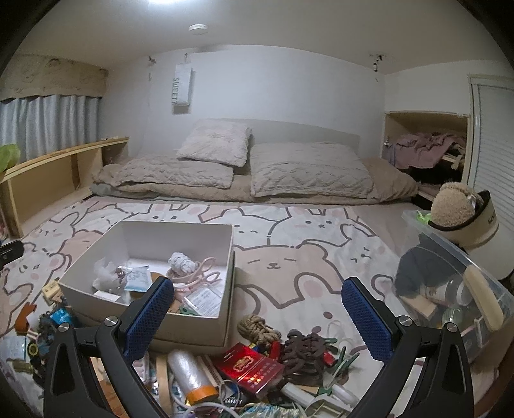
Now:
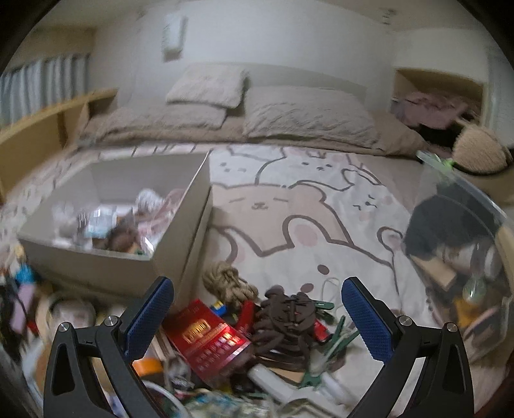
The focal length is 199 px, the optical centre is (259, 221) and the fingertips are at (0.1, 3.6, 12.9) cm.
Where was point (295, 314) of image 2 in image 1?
[311, 347]
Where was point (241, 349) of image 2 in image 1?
[277, 372]
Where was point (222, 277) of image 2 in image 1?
[255, 326]
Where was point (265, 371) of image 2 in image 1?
[293, 386]
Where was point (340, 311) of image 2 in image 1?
[342, 343]
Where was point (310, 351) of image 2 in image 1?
[322, 372]
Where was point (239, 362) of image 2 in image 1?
[273, 382]
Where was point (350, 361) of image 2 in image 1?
[351, 378]
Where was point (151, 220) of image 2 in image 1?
[188, 280]
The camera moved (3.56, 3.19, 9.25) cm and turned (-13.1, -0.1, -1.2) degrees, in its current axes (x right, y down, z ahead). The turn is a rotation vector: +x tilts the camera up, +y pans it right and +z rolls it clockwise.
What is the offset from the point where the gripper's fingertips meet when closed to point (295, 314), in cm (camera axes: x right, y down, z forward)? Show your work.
Match in image 1: (311, 347)
Lens distortion: too large to triangulate
Estimated depth ≈ 17.2 cm
Right of the camera ≈ 3.5 cm
Down from the camera ≈ 8.9 cm
Offset = (right, down, depth) - fingertips = (3.5, 8.9, 17.2) - (0.1, 3.6, 12.9) = (3.4, 5.3, 4.3) cm
Is that point where the fingertips would close? no
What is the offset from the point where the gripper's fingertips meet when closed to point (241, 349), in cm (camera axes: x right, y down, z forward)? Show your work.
Match in image 1: (277, 372)
Lens distortion: too large to triangulate
Estimated depth ≈ 14.0 cm
Right of the camera ≈ -1.5 cm
Down from the camera ≈ 10.7 cm
Offset = (right, down, depth) - fingertips = (-1.5, 10.7, 14.0) - (0.1, 3.6, 12.9) = (-1.6, 7.1, 1.1) cm
Is that point where the fingertips would close? no
